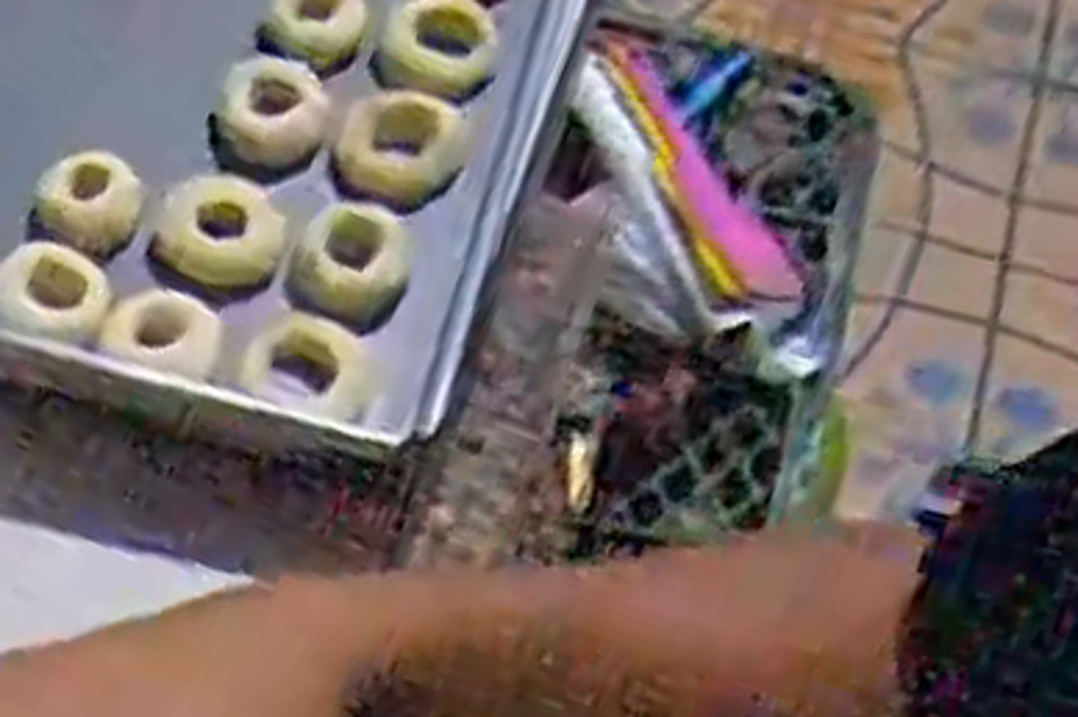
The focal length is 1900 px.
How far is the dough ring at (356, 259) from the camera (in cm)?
68.3
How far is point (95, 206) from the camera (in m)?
0.682
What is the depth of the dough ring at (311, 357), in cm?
66.3
